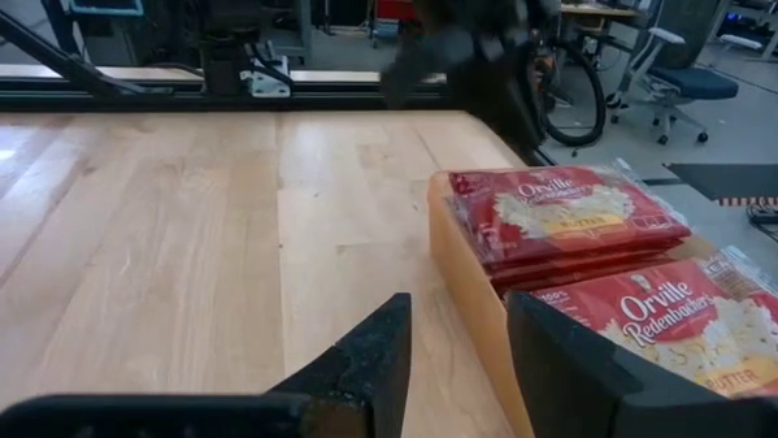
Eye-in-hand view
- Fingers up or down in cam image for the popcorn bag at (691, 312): Down
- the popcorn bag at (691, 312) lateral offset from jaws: 15.2 centimeters to the right
